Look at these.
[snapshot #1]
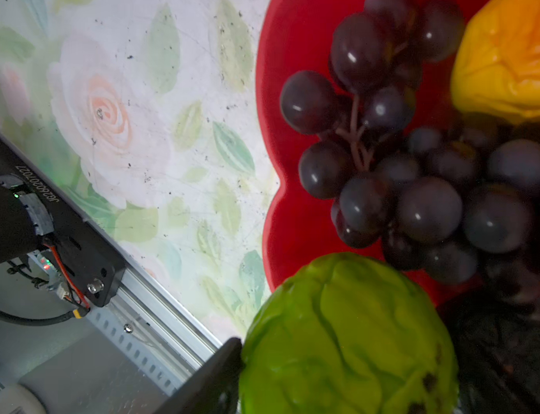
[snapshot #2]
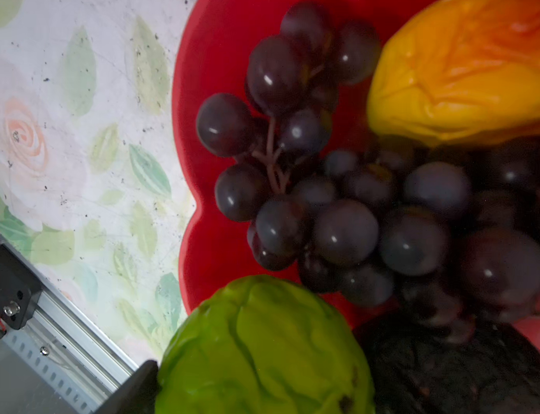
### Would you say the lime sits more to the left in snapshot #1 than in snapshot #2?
No

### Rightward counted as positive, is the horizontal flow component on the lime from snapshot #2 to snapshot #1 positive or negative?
Positive

